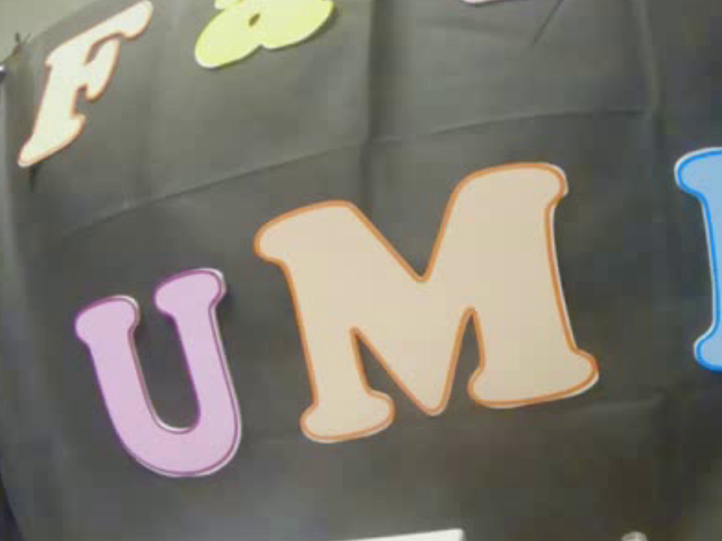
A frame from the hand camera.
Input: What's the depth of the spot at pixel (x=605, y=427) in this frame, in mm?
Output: 611
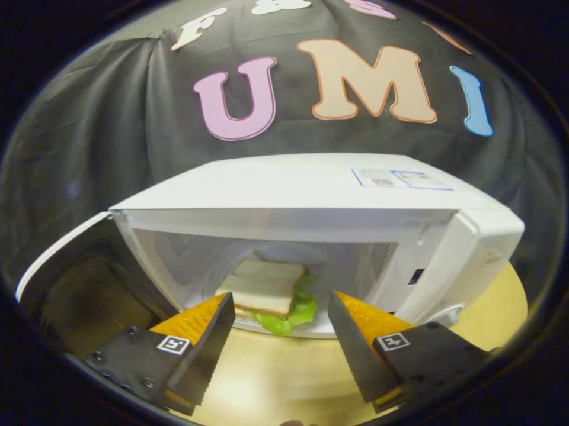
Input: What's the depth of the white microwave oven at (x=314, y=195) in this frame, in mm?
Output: 136
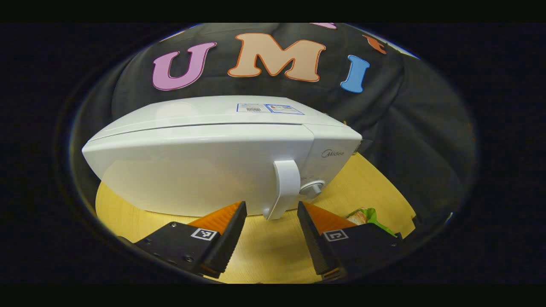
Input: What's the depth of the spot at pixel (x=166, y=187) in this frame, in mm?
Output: 132
